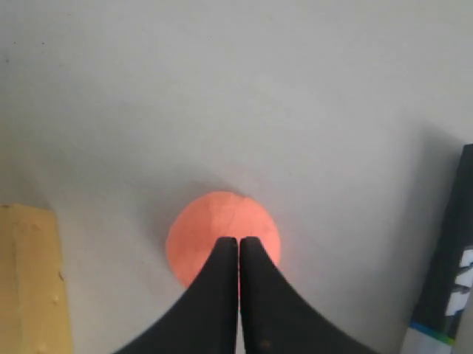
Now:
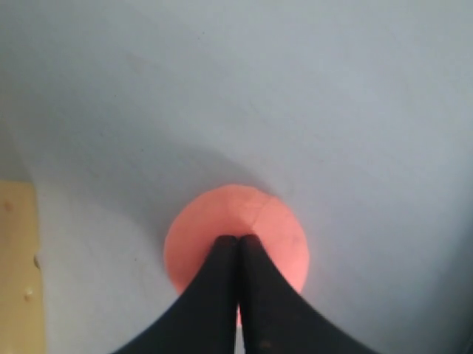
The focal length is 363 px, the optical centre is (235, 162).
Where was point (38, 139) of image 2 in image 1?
[59, 176]
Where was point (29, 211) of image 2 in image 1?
[53, 234]
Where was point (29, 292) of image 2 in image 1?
[56, 298]
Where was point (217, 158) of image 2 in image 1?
[200, 172]
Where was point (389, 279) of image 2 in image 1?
[347, 249]
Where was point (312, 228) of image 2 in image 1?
[281, 217]
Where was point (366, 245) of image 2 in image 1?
[324, 225]
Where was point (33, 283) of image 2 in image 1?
[58, 292]
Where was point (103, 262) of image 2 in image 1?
[114, 268]
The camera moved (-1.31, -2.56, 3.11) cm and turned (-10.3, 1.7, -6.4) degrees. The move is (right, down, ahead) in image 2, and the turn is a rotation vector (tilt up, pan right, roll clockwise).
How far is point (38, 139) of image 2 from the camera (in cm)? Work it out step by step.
Same point in image 1: (59, 176)
Lens distortion: small
Corrected for the turn = (59, 176) rotated by (10.3, -1.7, 6.4) degrees = (46, 89)
Shift in y = 89 - 139 = -50 px
Pixels from centre = 89 - 162 = -73 px
Depth = (focal length × move down - pixels from centre × move ahead) / shift = (363 × (-2.56) - (-73) × 3.11) / (-50) = (-929.28 - (-227.03)) / (-50) = -702.25 / (-50) = 14.0 cm
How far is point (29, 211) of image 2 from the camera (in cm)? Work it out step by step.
Same point in image 1: (53, 234)
Lens distortion: small
Corrected for the turn = (53, 234) rotated by (10.3, -1.7, 6.4) degrees = (39, 147)
Shift in y = 147 - 211 = -64 px
Pixels from centre = 147 - 162 = -15 px
Depth = (focal length × move down - pixels from centre × move ahead) / shift = (363 × (-2.56) - (-15) × 3.11) / (-64) = (-929.28 - (-46.65)) / (-64) = -882.63 / (-64) = 13.8 cm
